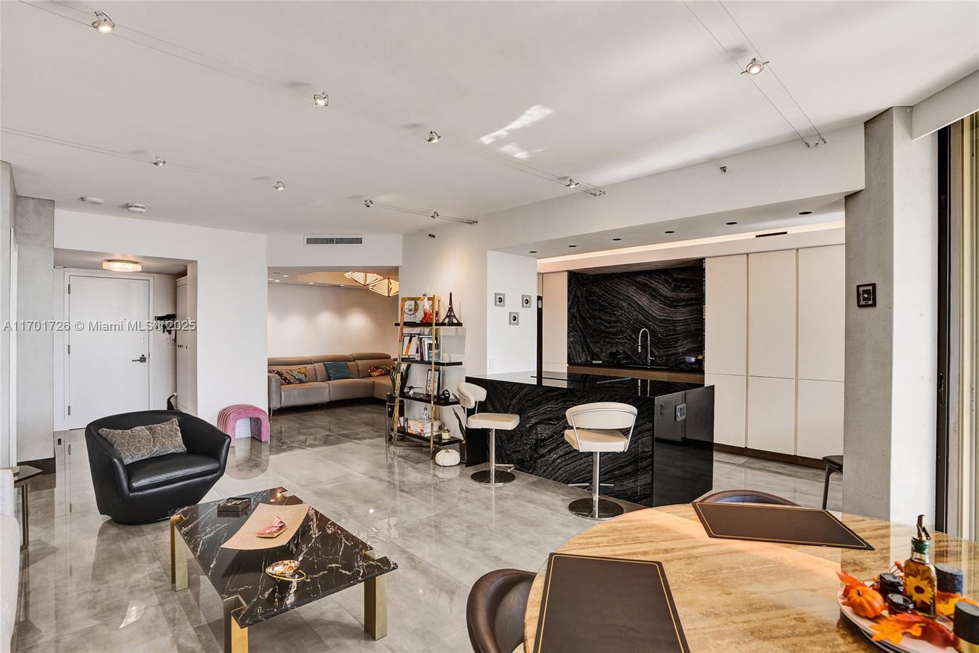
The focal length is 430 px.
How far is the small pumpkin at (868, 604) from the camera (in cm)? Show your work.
Opposite edges: (847, 601), (884, 601)
True size ≈ 8.4 cm
Apparent size = 884 - 847 = 37 px
Distance from the camera = focal length · true size / apparent size = 430 · 8.4 / 37 = 97.6 cm
